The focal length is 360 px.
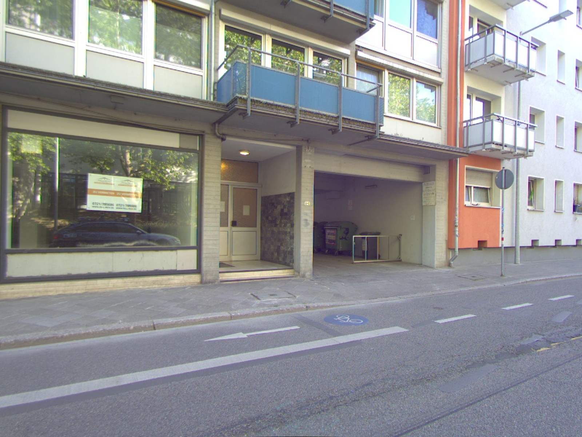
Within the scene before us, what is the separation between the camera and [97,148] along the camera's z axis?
321 inches

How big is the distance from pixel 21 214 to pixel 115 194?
5572 mm

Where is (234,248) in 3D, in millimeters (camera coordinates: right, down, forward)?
(-1752, 909, 11185)

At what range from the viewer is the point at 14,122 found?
663cm

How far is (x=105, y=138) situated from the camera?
7319mm

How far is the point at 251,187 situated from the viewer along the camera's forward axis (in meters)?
11.7

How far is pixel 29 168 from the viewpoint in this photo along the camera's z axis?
35.9 feet

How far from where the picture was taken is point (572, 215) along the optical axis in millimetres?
16410

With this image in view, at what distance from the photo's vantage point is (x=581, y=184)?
1682 cm

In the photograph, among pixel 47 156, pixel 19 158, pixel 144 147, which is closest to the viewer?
pixel 144 147

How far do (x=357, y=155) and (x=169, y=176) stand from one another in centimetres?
590

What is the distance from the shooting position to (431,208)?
12.1 m

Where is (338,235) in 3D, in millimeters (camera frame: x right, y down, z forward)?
(2030, 720, 15287)

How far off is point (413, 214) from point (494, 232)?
335cm

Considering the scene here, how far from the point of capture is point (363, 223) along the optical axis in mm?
15366

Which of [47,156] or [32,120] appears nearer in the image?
[32,120]

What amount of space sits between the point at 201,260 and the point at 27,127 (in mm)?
4054

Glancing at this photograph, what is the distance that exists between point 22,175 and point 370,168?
414 inches

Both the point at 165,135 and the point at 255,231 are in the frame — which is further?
the point at 255,231

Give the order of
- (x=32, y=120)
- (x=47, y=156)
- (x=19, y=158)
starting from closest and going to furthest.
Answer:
(x=32, y=120) → (x=19, y=158) → (x=47, y=156)

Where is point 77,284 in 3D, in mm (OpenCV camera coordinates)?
(-4167, 1241, 7092)

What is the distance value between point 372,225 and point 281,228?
19.7 ft

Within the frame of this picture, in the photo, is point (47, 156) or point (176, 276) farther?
point (47, 156)
